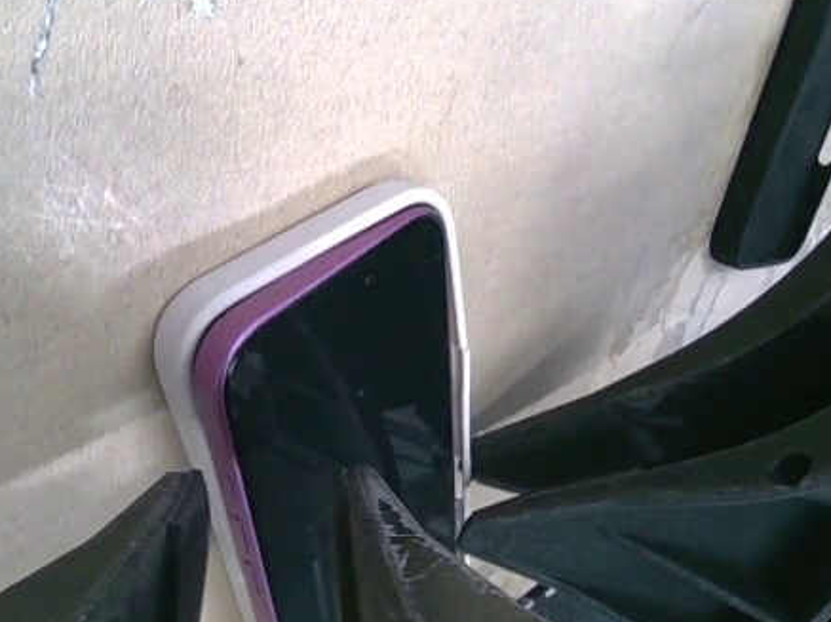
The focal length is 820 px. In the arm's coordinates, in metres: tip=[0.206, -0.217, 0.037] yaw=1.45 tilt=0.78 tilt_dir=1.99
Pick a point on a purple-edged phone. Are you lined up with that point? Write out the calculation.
Purple-edged phone: at (322, 371)
Spot straight below the gripper: (217, 444)
Error right in the image ≈ 0.025 m
Error up in the image ≈ 0.008 m
Image right, in the arm's axes = (cos(yaw), sin(yaw)) = (cos(1.45), sin(1.45)) = (0.121, 0.993)
Image up, in the arm's axes = (-sin(yaw), cos(yaw)) = (-0.993, 0.121)
Move = error right * image right + error up * image up = 0.025 * (0.121, 0.993) + 0.008 * (-0.993, 0.121) = (-0.005, 0.026) m
Goal = tip + move = (0.206, -0.217) + (-0.005, 0.026) = (0.201, -0.191) m
Length of the move = sqrt((-0.005)^2 + 0.026^2) = 0.026 m
Lined up (within 0.02 m)? 0.026 >= 0.02, so no
